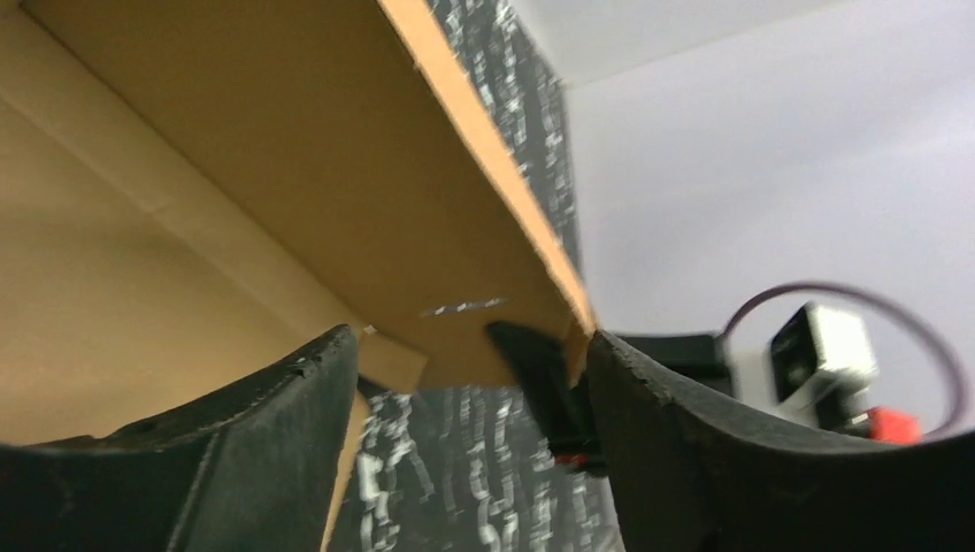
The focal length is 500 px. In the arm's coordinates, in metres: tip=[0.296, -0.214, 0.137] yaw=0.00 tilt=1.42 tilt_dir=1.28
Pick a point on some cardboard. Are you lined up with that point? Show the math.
Cardboard: pixel (306, 94)
Where the gripper would land if it went straight down: (202, 374)
Error right in the picture ≈ -0.043 m, ignoring height (the point only appears right of the landing spot because of the viewpoint)
Error up in the picture ≈ 0.073 m
Picture right, in the arm's axes = (cos(yaw), sin(yaw)) = (cos(0.00), sin(0.00)) = (1.000, 0.000)
Picture up, in the arm's axes = (-sin(yaw), cos(yaw)) = (0.000, 1.000)
Move = error right · picture right + error up · picture up = -0.043 · (1.000, 0.000) + 0.073 · (0.000, 1.000) = (-0.043, 0.073) m
New position = tip + move = (0.296, -0.214) + (-0.043, 0.073) = (0.253, -0.141) m
Length of the move = √((-0.043)² + 0.073²) = 0.085 m
Lined up (within 0.02 m)? 0.085 ≥ 0.02, so no
